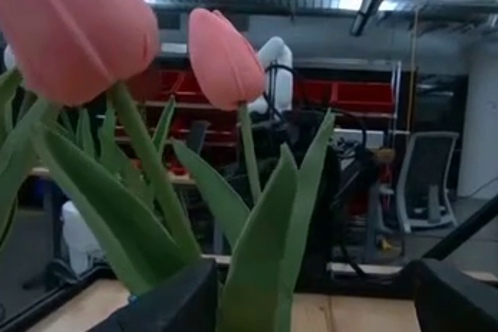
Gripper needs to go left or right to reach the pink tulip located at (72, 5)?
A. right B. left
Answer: B
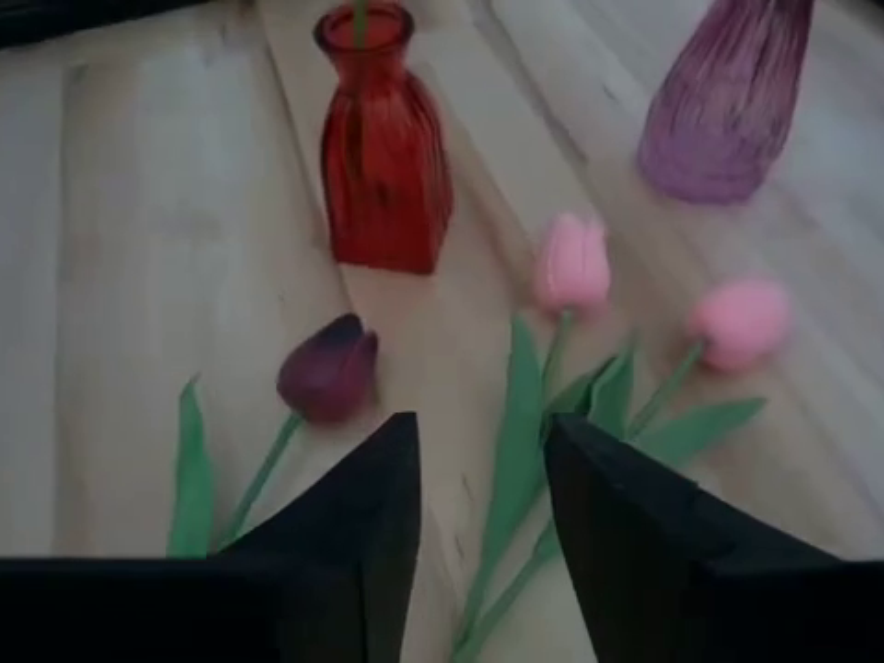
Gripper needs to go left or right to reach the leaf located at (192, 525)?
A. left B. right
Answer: A
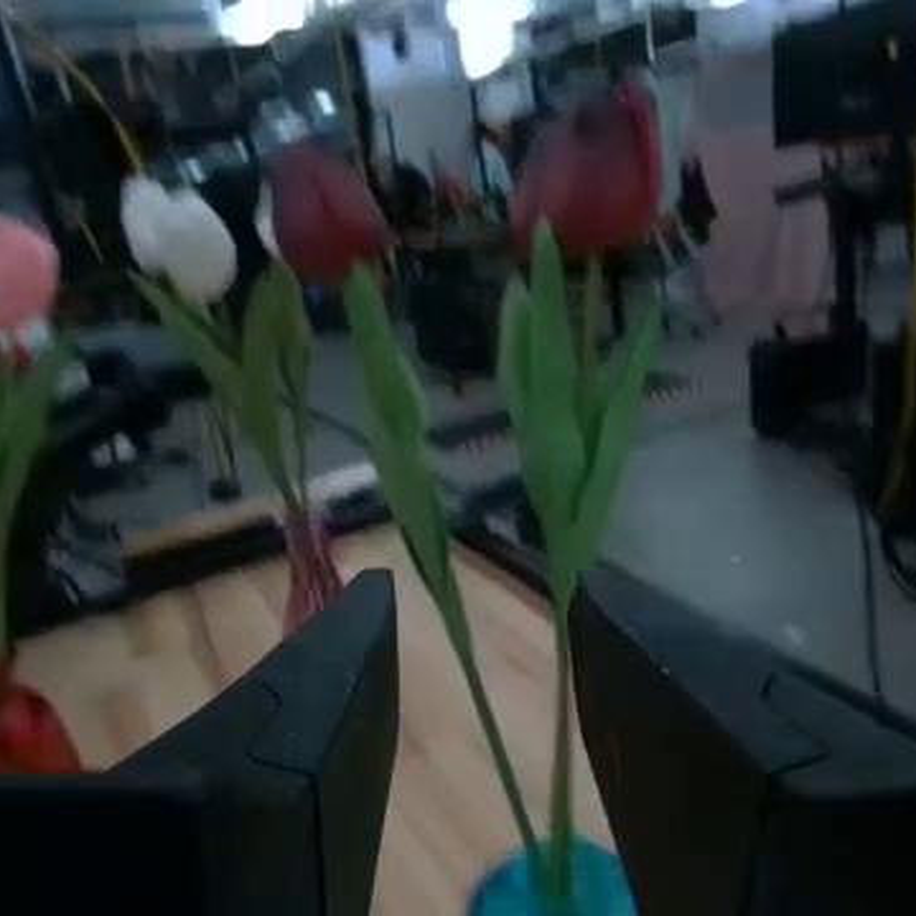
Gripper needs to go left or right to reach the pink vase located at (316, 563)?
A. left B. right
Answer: A
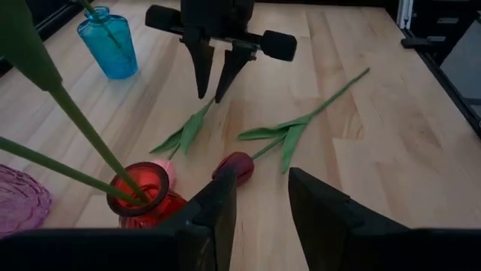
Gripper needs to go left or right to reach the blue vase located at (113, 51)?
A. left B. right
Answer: A
